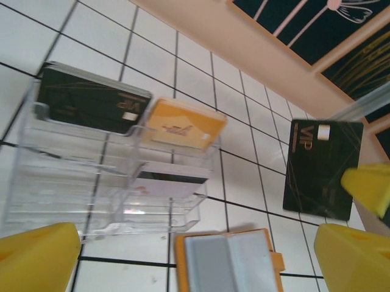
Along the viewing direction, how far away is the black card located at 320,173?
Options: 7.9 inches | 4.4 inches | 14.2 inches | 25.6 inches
7.9 inches
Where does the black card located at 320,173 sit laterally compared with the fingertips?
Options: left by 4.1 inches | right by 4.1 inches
right by 4.1 inches
